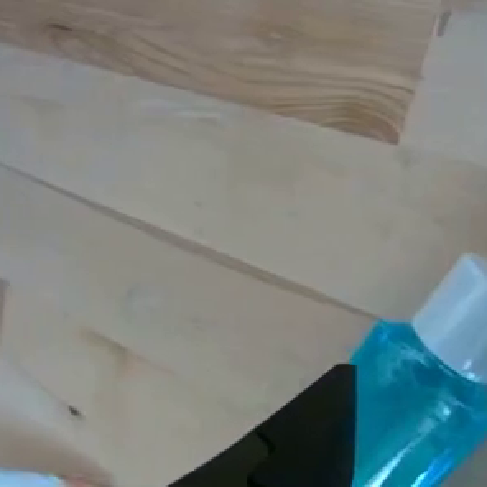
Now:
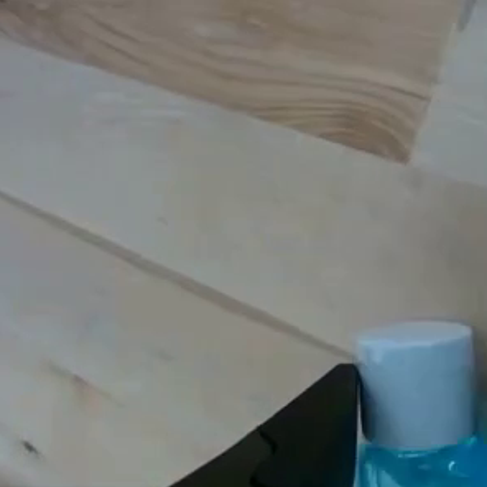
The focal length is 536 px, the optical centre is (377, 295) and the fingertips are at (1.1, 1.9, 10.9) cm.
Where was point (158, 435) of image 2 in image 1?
[191, 393]
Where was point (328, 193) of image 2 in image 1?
[334, 172]
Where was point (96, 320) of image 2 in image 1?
[139, 294]
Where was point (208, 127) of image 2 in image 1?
[236, 123]
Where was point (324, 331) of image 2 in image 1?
[345, 294]
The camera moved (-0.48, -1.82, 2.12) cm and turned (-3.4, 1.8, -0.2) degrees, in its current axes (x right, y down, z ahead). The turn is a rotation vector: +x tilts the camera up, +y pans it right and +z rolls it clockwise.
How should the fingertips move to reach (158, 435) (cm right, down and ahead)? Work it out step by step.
In image 1: (191, 393)
Lens distortion: small
Without the rotation = (191, 393) rotated by (3.4, -1.8, 0.2) degrees = (173, 361)
Parallax in y = 361 - 435 = -74 px
Pixels from centre = 361 - 295 = 66 px
Depth = (focal length * move down - pixels from centre * move ahead) / parallax = (536 * (-1.82) - 66 * 2.12) / (-74) = (-975.52 - 139.92) / (-74) = -1115.44 / (-74) = 15.1 cm
Right of the camera = (x - centre x) * depth / focal length = (158 - 377) * 15.1 / 536 = -6.2 cm
Down from the camera = (y - centre y) * depth / focal length = (435 - 295) * 15.1 / 536 = 3.9 cm
Offset = (right, down, depth) - fingertips = (-6.2, 3.9, 15.1) - (1.1, 1.9, 10.9) = (-7.3, 2.0, 4.2) cm
Between the fingers? no
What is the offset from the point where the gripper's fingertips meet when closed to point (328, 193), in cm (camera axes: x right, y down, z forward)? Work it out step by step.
In image 1: (334, 172)
Lens distortion: small
Without the rotation = (334, 172) rotated by (3.4, -1.8, 0.2) degrees = (317, 137)
Parallax in y = 137 - 193 = -56 px
Pixels from centre = 137 - 295 = -158 px
Depth = (focal length * move down - pixels from centre * move ahead) / parallax = (536 * (-1.82) - (-158) * 2.12) / (-56) = (-975.52 - (-334.96)) / (-56) = -640.56 / (-56) = 11.4 cm
Right of the camera = (x - centre x) * depth / focal length = (328 - 377) * 11.4 / 536 = -1.0 cm
Down from the camera = (y - centre y) * depth / focal length = (193 - 295) * 11.4 / 536 = -2.2 cm
Offset = (right, down, depth) - fingertips = (-1.0, -2.2, 11.4) - (1.1, 1.9, 10.9) = (-2.1, -4.1, 0.5) cm
Between the fingers? no
